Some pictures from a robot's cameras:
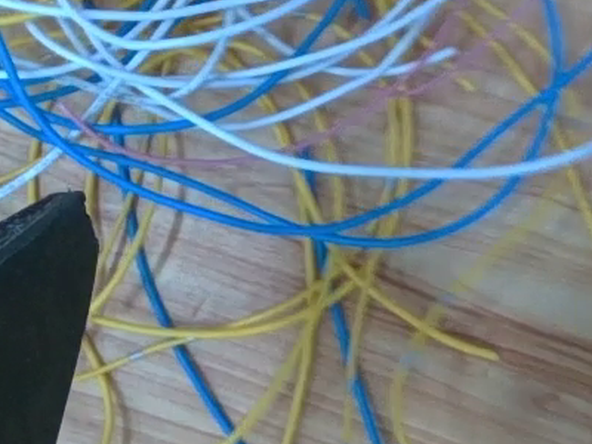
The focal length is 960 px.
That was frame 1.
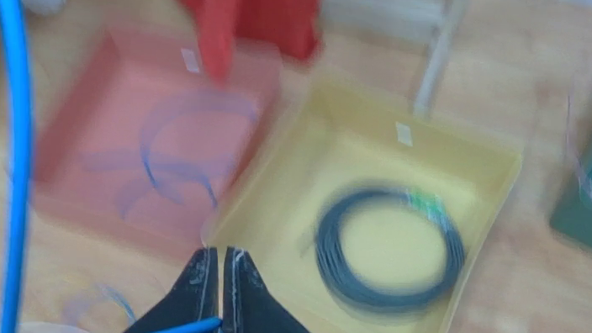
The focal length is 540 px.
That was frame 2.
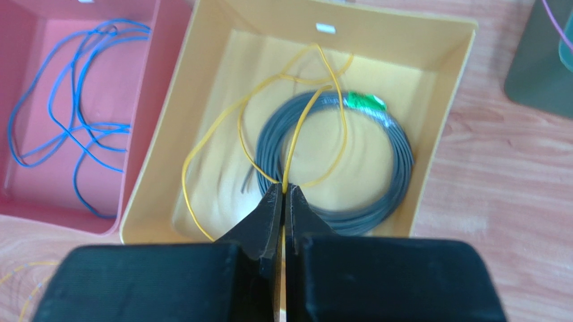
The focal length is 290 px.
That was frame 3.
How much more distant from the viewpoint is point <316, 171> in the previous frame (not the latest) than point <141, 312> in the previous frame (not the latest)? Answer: About 3.4 inches.
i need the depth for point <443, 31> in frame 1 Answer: About 8.4 inches.
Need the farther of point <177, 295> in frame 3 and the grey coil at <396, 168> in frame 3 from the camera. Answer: The grey coil at <396, 168> in frame 3.
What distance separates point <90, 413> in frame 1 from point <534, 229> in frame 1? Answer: About 4.4 inches.
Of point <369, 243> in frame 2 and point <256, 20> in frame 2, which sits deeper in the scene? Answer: Point <369, 243> in frame 2.
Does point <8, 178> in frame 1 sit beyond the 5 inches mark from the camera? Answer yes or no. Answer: Yes.
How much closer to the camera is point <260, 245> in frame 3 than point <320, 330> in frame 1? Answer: 5.9 inches.
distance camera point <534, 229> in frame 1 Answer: About 8.4 inches.
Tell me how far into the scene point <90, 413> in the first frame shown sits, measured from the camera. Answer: About 9.1 inches.
